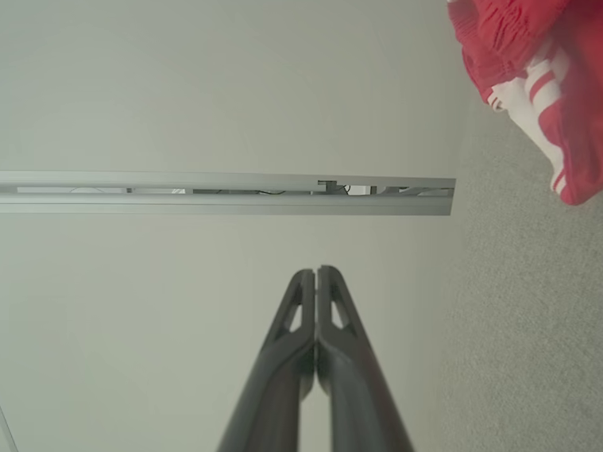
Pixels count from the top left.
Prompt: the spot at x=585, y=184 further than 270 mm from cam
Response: no

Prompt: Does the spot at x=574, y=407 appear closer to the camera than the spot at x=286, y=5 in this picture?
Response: yes

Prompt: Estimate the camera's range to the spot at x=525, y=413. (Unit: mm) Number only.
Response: 242

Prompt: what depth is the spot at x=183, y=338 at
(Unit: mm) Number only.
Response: 805

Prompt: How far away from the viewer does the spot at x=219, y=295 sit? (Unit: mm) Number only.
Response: 772

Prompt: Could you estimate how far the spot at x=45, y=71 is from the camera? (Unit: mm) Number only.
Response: 636

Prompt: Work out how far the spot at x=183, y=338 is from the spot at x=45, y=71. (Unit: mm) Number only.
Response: 541

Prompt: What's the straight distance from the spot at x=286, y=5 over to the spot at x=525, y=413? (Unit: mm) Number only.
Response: 590

